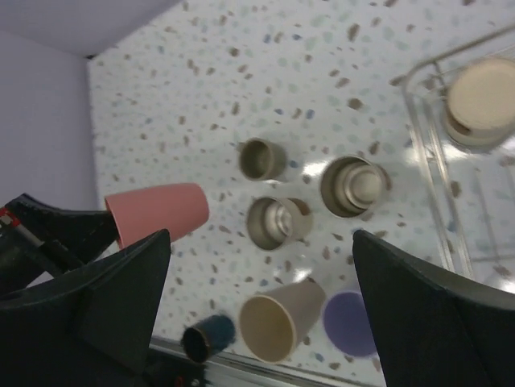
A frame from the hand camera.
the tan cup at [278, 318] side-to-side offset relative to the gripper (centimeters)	right by 2.2
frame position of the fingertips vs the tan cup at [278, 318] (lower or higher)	higher
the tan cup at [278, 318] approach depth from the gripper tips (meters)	0.077
